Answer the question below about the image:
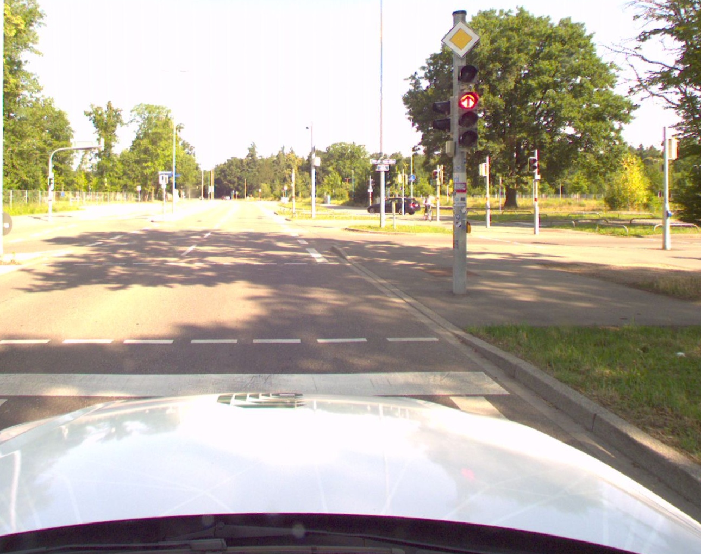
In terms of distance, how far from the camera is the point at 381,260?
12.3 m

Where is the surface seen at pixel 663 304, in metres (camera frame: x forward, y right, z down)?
(7.98, 3.99, 0.28)

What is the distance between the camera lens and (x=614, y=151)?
5067 centimetres

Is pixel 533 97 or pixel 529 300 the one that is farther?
pixel 533 97

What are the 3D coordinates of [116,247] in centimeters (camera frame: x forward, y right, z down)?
(1495, -709, -79)

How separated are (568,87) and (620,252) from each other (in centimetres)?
3718

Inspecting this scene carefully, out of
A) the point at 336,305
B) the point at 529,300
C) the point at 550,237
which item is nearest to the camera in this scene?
the point at 336,305

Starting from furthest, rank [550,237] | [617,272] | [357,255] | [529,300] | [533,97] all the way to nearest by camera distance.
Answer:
[533,97] → [550,237] → [357,255] → [617,272] → [529,300]

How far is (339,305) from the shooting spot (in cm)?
741

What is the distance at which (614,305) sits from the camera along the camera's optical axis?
782 cm

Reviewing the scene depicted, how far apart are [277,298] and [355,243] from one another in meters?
9.64

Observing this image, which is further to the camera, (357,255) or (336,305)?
(357,255)

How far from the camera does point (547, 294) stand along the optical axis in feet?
28.2

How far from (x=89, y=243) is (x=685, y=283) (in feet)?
50.2

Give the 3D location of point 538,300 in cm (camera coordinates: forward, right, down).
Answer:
(807, 250, 27)

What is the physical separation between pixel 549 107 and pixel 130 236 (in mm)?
46567

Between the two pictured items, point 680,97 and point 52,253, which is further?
point 680,97

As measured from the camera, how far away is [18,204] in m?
45.0

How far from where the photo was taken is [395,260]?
12.3m

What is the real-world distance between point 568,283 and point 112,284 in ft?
25.0

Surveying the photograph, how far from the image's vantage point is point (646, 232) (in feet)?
76.9

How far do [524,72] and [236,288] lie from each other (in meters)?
49.6

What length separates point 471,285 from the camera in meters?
9.20
